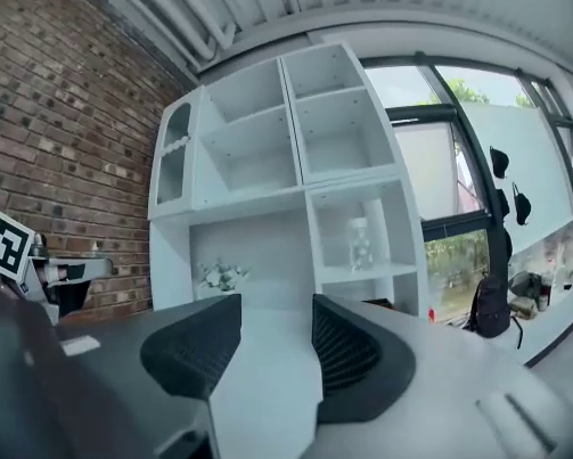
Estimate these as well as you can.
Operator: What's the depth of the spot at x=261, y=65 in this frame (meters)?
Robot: 0.561 metres
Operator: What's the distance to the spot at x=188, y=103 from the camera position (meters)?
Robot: 0.634 metres
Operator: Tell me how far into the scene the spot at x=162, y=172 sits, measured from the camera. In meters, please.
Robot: 0.653 metres
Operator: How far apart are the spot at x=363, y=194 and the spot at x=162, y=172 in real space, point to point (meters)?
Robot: 0.847 metres
